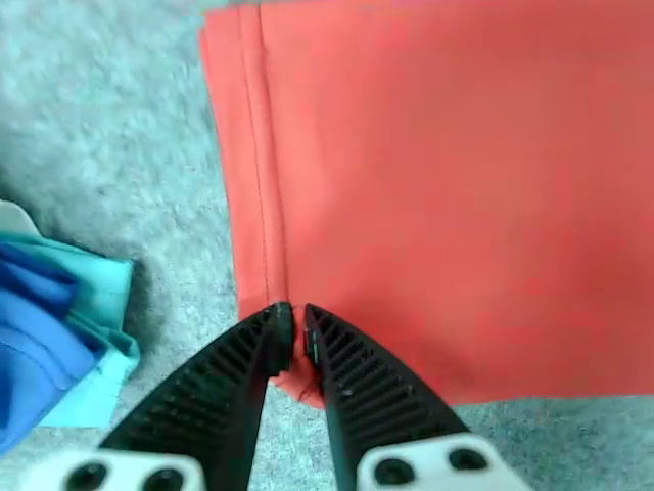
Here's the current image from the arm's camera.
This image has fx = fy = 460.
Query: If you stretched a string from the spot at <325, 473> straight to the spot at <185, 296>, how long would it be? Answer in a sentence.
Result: Going straight from the spot at <325, 473> to the spot at <185, 296> covers 103 millimetres.
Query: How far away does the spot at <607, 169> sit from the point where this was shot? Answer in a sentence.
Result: Relative to the camera, the spot at <607, 169> sits at a depth of 162 millimetres.
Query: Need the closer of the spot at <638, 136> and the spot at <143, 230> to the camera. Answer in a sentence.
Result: Of the spot at <638, 136> and the spot at <143, 230>, the camera is closer to the spot at <638, 136>.
